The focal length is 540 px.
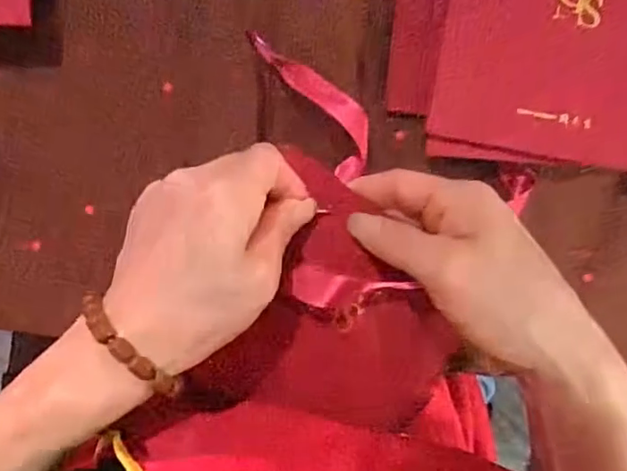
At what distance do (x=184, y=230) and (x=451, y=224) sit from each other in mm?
113

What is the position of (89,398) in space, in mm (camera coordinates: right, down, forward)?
(-85, 62, 201)

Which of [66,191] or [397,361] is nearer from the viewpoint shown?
[397,361]

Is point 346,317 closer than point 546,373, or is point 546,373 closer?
point 546,373

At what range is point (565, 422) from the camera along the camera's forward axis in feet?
0.780

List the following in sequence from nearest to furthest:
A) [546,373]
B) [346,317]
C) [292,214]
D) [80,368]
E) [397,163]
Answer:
[80,368]
[546,373]
[292,214]
[346,317]
[397,163]

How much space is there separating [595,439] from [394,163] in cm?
16.9

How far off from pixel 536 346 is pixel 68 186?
0.887ft

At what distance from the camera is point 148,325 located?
203mm

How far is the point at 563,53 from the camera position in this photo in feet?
1.002

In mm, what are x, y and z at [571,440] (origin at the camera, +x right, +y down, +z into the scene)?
(110, 87, 239)

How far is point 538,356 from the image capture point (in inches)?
8.76

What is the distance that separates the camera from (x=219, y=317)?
0.688 ft

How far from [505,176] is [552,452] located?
0.150m

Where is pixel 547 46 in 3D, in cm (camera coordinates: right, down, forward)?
(12.7, -10.3, 30.4)

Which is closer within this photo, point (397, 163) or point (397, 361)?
point (397, 361)

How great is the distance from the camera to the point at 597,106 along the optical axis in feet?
1.002

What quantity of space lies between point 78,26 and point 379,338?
0.801 feet

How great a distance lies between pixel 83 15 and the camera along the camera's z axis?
0.999 feet

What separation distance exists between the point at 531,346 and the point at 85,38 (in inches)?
11.23

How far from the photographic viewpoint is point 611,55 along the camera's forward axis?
12.03 inches

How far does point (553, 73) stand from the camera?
306mm

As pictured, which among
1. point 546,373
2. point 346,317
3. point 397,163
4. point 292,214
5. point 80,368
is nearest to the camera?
point 80,368
